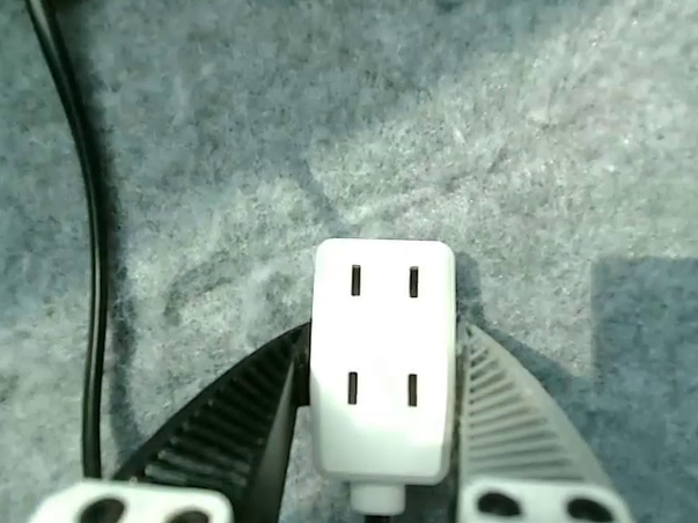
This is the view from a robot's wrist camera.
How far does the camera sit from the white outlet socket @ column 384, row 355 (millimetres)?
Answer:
Roughly 110mm.
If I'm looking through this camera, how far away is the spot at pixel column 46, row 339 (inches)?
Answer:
Roughly 5.0in.
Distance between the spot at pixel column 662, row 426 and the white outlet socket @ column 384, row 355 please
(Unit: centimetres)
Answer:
Around 7.6cm, point to point.
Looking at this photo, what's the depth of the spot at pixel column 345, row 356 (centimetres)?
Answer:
It's 11.1cm away.
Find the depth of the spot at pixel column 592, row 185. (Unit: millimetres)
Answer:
120mm from the camera.
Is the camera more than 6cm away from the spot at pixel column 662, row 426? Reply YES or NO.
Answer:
YES
